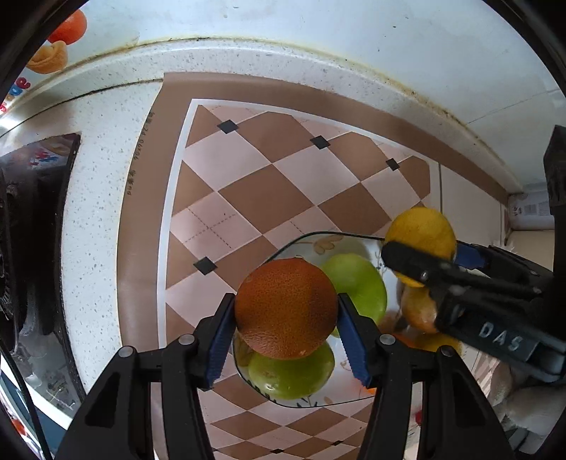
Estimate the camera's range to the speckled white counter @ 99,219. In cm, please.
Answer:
14.2 cm.
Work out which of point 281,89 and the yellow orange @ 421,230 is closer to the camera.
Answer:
The yellow orange @ 421,230.
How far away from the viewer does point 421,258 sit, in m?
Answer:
0.105 m.
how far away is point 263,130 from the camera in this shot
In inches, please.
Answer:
6.7 in.
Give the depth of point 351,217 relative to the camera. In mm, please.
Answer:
187 mm.
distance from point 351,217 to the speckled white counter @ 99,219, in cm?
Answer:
23.1 cm.
